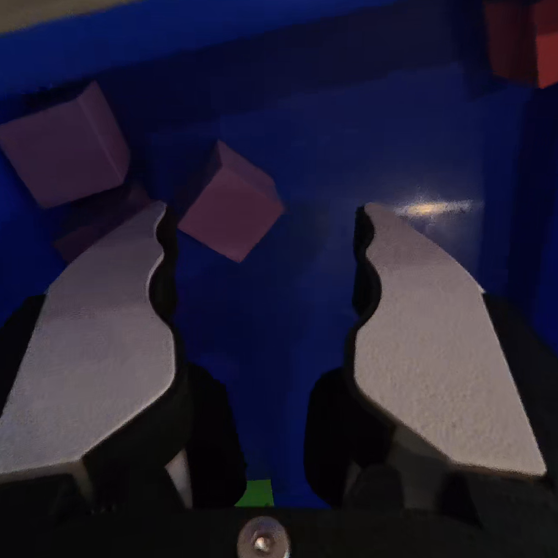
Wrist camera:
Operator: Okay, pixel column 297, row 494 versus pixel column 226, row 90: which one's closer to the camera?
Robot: pixel column 226, row 90
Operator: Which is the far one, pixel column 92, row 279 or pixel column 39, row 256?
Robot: I'd go with pixel column 39, row 256.
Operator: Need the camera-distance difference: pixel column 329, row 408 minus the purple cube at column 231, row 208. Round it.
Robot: It's 0.09 m deeper.
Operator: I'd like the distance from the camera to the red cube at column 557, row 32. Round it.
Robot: The red cube at column 557, row 32 sits about 0.12 m away.
